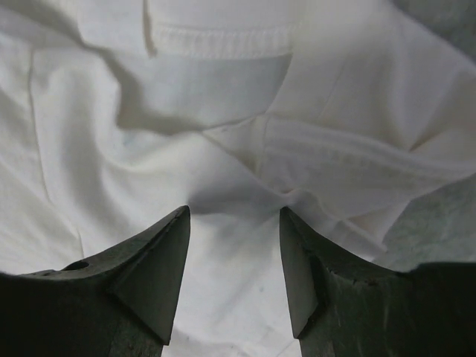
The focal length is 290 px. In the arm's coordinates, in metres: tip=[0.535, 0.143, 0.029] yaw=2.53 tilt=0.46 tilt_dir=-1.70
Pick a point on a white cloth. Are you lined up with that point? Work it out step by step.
White cloth: pixel (121, 134)
Going straight down, the gripper lands at: (237, 204)
Offset right in the picture ≈ -0.061 m
Offset up in the picture ≈ 0.035 m
Picture right, in the arm's axes = (cos(yaw), sin(yaw)) = (cos(2.53), sin(2.53)) = (-0.819, 0.574)
Picture up, in the arm's axes = (-sin(yaw), cos(yaw)) = (-0.574, -0.819)
Move = offset right * picture right + offset up * picture up = -0.061 * (-0.819, 0.574) + 0.035 * (-0.574, -0.819) = (0.030, -0.064) m
New position = tip + move = (0.535, 0.143) + (0.030, -0.064) = (0.565, 0.079) m
Distance to move = sqrt(0.030^2 + (-0.064)^2) = 0.071 m
Lined up (within 0.02 m)? 0.071 >= 0.02, so no
